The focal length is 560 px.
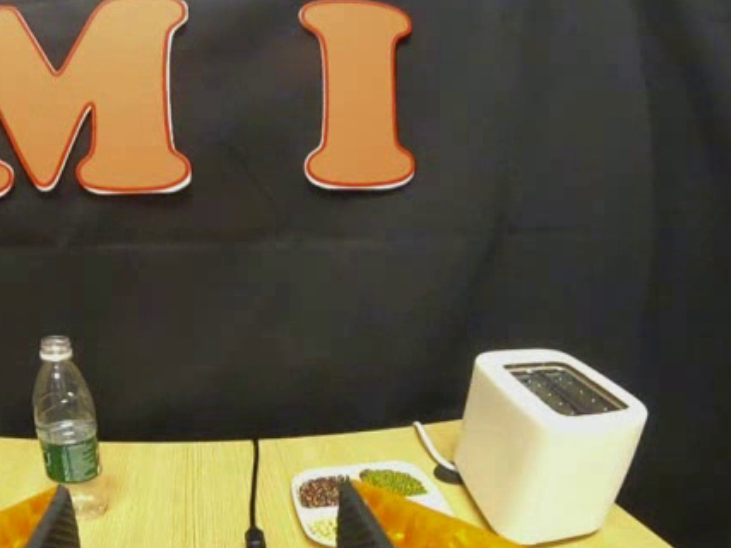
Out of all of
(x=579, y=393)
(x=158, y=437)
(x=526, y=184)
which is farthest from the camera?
(x=526, y=184)

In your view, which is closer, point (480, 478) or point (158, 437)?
point (480, 478)

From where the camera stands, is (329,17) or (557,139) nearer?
(329,17)

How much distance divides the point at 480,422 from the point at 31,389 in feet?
1.98

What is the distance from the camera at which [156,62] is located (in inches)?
25.16

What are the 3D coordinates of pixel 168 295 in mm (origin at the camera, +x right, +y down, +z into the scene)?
(-261, 34, 698)

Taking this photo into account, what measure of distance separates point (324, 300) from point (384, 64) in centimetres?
38.9

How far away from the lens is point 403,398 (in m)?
0.83

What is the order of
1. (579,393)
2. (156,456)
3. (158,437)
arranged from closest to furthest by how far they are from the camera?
(579,393) < (156,456) < (158,437)

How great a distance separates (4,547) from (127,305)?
2.094 ft

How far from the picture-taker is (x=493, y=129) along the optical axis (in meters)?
0.79

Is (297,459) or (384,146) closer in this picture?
(297,459)

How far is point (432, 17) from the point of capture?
29.27 inches

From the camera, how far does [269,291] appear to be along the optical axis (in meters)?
0.74

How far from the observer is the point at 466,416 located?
0.61m

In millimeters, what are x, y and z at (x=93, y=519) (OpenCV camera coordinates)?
(-270, 309, 481)

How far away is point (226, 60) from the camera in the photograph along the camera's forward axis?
0.67m

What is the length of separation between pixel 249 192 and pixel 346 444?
1.322 ft

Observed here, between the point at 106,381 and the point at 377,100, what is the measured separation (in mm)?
590

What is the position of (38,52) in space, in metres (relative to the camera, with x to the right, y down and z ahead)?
(-0.420, -0.347, 0.585)

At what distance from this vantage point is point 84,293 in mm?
663

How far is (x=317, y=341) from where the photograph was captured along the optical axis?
77.1cm

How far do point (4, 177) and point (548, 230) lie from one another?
0.81m
